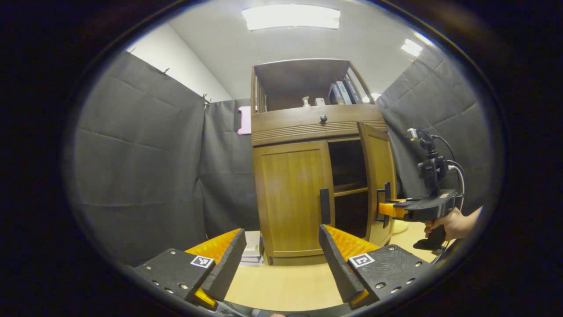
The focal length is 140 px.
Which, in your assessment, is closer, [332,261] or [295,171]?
[332,261]

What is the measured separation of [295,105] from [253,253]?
108.7 centimetres

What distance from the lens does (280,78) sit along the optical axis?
0.849 metres

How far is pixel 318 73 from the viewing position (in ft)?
2.556

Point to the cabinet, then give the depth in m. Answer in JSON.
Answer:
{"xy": [317, 125], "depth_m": 0.531}

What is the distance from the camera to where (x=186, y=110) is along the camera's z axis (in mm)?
1045

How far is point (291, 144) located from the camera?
0.527m

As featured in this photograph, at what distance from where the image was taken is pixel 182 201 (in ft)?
2.585

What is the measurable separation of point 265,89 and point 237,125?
18.87 inches

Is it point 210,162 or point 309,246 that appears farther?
point 210,162

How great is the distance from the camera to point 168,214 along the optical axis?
0.630 metres

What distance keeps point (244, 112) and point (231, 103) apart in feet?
0.759

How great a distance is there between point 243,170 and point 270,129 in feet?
2.294

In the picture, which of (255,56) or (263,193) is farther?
(255,56)

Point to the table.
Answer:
(286,284)

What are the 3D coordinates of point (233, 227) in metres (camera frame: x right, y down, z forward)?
(-0.404, 0.655, 1.025)

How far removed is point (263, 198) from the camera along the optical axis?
1.663 ft

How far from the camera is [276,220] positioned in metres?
0.492

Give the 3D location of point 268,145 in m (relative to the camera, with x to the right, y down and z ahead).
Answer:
(-0.048, -0.066, 0.547)
